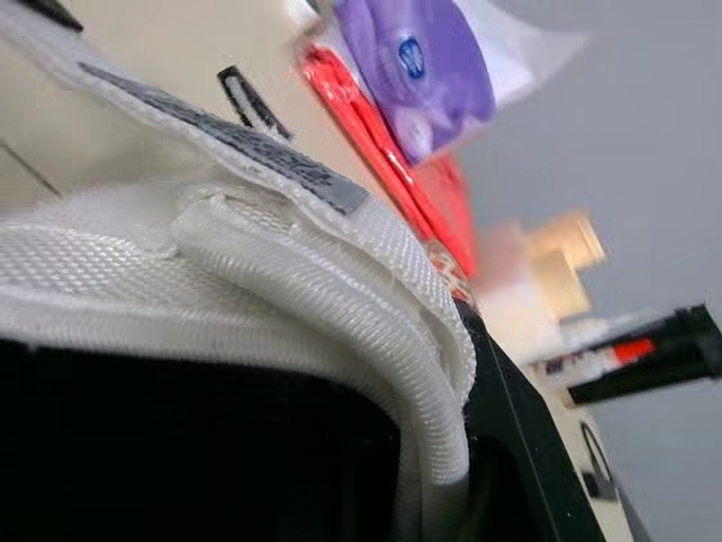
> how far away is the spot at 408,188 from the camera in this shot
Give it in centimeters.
32.3 cm.
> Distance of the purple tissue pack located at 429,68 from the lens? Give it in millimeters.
309 mm.
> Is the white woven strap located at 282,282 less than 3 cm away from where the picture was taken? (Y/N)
N.
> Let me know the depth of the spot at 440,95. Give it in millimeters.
317 mm.
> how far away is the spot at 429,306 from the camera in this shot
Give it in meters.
0.058 m.
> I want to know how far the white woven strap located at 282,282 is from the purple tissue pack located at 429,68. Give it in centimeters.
29.9 cm.
